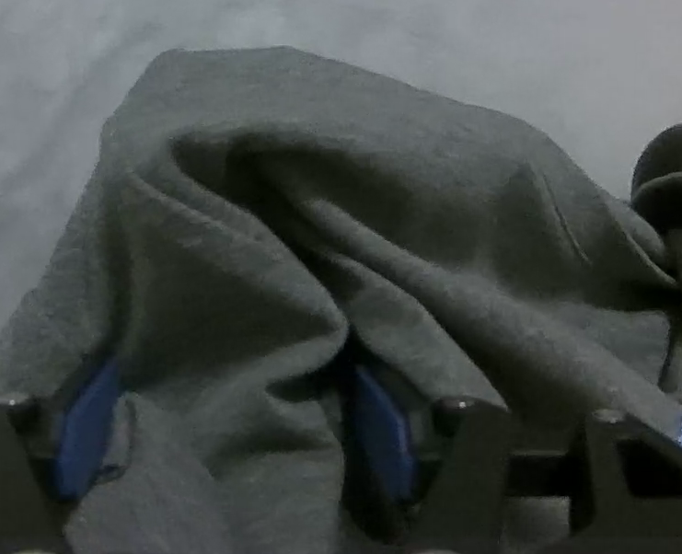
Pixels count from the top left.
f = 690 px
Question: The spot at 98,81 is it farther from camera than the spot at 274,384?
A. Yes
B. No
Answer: A

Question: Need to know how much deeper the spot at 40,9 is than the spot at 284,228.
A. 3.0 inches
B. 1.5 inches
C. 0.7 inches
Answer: A

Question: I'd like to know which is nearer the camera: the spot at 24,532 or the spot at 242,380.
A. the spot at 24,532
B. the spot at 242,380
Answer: A

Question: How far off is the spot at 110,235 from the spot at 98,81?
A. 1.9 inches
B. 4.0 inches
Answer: B

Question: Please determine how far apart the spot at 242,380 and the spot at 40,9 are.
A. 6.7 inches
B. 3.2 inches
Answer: A

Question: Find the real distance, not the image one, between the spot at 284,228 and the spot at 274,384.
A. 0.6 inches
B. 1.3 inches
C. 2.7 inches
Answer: B

